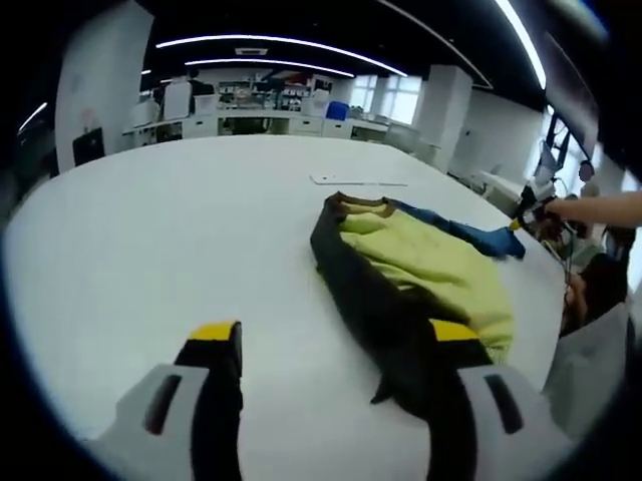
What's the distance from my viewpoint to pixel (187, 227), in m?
Around 0.265 m
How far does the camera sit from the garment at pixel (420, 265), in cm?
Around 26.4 cm
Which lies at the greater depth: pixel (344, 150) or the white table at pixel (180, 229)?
Pixel (344, 150)
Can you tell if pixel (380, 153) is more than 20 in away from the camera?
Yes
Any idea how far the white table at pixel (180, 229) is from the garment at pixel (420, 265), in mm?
Around 348 mm
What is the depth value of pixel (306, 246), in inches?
Around 11.2 in
